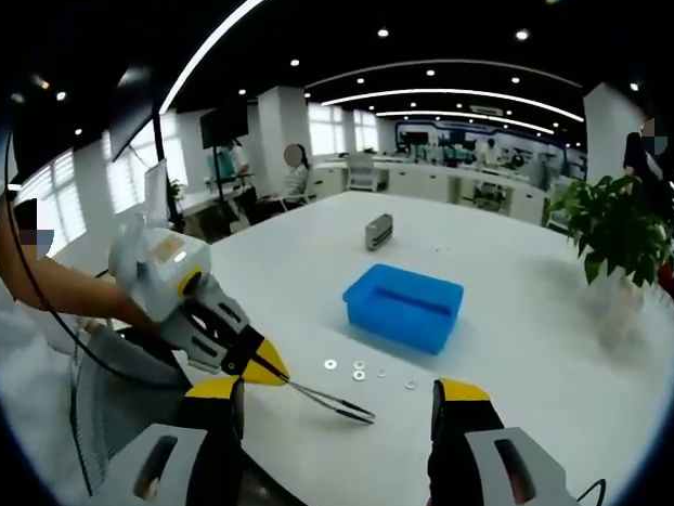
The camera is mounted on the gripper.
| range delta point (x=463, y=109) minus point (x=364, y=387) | 3972 millimeters |
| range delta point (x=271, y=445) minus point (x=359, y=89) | -4017 millimeters |
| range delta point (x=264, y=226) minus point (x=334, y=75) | -2364 millimeters |
